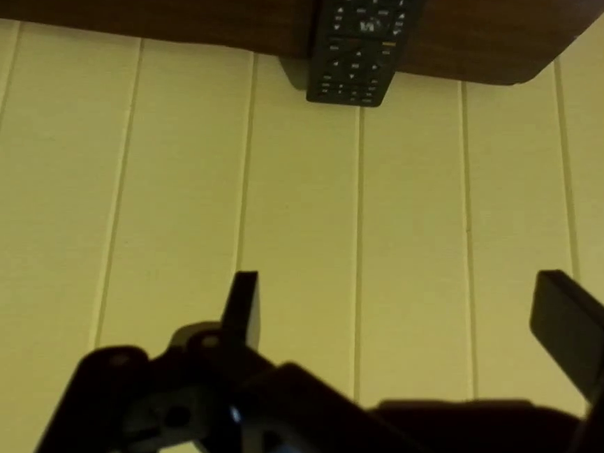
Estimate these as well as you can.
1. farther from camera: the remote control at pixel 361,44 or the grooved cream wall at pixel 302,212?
I think the grooved cream wall.
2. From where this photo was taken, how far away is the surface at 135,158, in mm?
Close to 345mm.
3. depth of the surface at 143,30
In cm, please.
34.4cm, roughly.
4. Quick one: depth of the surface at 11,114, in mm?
That's 341mm.
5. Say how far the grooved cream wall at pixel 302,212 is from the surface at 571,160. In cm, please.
It comes to 20.8cm.
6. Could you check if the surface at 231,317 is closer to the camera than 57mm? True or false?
False
